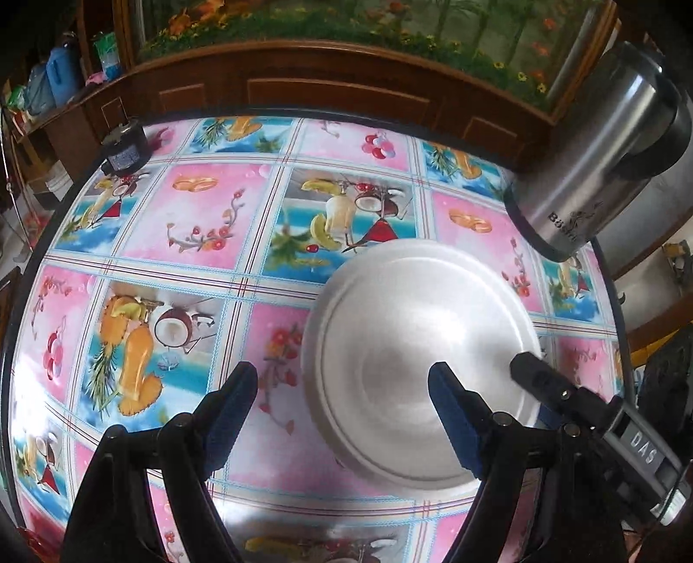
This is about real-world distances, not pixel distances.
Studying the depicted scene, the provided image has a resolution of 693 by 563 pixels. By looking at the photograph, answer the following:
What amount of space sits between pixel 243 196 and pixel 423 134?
249mm

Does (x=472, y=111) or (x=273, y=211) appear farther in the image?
(x=472, y=111)

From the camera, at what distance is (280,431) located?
146 mm

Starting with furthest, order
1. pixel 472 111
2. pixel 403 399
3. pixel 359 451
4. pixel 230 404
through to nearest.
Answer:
pixel 472 111, pixel 403 399, pixel 359 451, pixel 230 404

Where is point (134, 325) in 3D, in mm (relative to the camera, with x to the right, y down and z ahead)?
(-159, 24, 156)

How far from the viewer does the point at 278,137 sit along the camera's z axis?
260 mm

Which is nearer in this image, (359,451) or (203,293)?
(359,451)

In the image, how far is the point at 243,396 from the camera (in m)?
0.096

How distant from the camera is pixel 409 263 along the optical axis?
155mm

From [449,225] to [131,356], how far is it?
0.294 metres

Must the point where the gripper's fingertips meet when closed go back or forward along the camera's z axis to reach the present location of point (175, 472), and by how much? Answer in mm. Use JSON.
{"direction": "back", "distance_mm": 83}

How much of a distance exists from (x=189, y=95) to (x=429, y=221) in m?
1.085

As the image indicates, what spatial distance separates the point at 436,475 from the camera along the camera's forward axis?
0.106 metres

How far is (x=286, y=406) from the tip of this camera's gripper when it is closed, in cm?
5.4

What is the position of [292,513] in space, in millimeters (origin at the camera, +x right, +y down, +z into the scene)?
(-32, 137, 122)

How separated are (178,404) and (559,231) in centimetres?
37.9

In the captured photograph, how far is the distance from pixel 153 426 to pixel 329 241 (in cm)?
19.4

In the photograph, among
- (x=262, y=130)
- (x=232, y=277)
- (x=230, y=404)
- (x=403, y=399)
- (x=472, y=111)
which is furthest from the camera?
(x=472, y=111)

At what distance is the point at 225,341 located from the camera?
0.164 metres

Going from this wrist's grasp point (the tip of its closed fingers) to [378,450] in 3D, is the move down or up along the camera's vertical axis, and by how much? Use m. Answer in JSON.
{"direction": "down", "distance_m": 0.045}

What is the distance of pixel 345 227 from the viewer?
0.217 metres

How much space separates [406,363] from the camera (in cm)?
17.4

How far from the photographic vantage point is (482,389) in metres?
0.158

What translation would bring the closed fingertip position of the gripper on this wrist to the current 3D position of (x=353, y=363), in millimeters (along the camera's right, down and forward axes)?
(6, 7, 27)

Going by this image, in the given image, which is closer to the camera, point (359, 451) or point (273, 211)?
point (359, 451)

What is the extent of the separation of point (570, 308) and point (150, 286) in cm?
41.4

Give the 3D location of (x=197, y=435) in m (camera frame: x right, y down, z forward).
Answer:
(-0.045, 0.044, 0.065)
